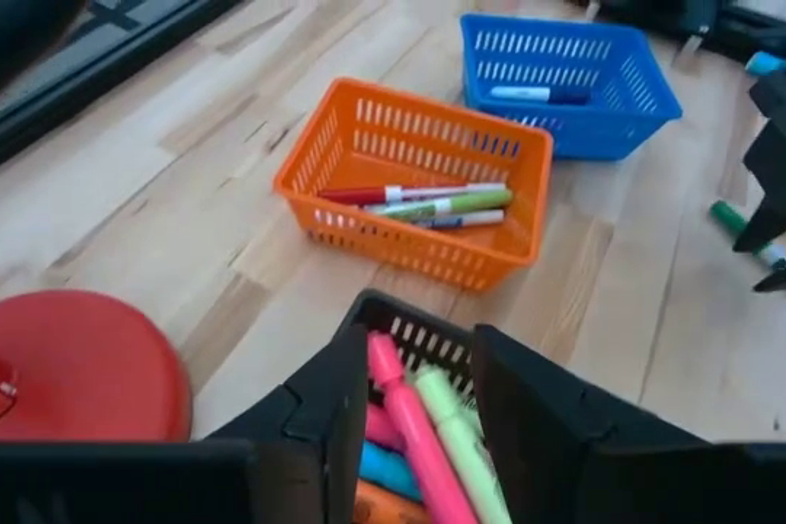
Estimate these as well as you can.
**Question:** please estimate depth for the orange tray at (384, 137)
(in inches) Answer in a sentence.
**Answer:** The camera sees the orange tray at (384, 137) at a depth of 13.6 in.

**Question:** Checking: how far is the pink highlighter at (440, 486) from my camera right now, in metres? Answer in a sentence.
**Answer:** From where the picture was taken, the pink highlighter at (440, 486) is about 0.207 m away.

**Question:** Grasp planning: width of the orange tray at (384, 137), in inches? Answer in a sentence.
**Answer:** In reality, the orange tray at (384, 137) is 6.1 in wide.

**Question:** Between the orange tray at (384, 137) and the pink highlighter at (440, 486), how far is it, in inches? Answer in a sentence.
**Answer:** In the real scene, the pink highlighter at (440, 486) and the orange tray at (384, 137) are separated by 9.4 in, point to point.

